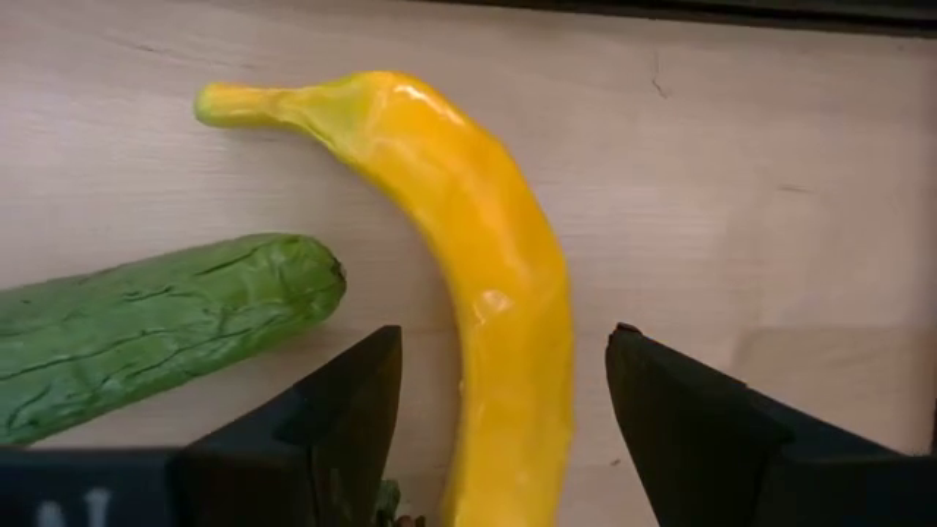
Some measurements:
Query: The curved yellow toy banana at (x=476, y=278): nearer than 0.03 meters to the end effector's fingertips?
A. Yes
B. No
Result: A
